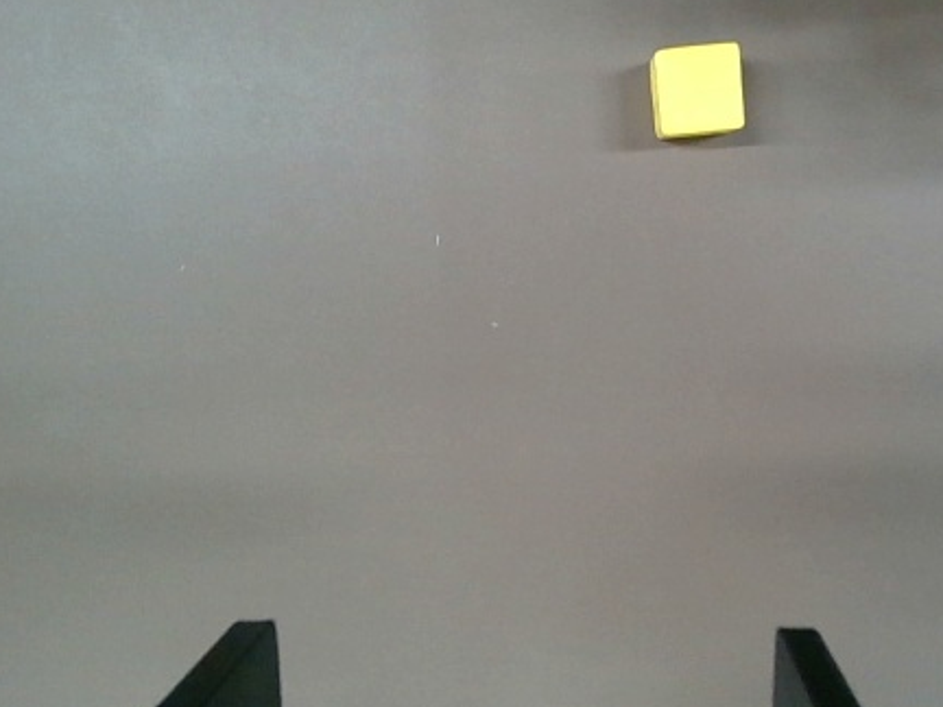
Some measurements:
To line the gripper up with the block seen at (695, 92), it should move 7.5 cm to the right and 16.5 cm up.
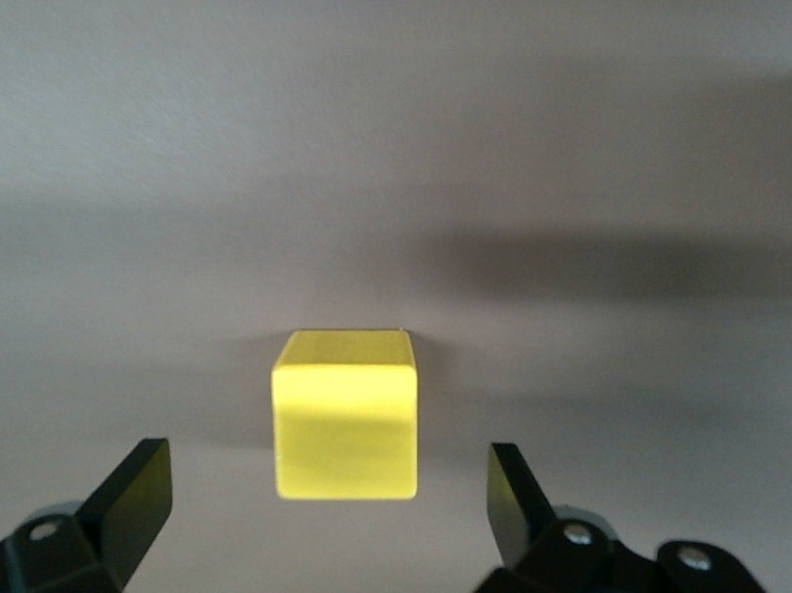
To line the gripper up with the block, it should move 0.3 cm to the right and 0.6 cm up.
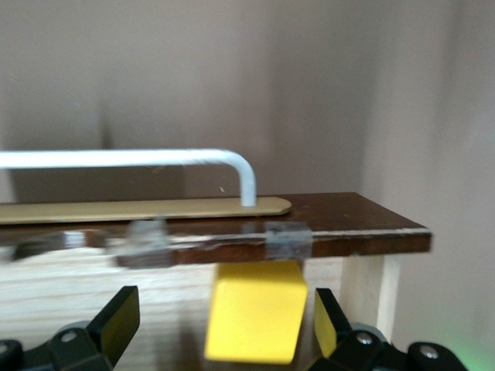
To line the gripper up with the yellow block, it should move 1.4 cm to the right and 1.6 cm down.
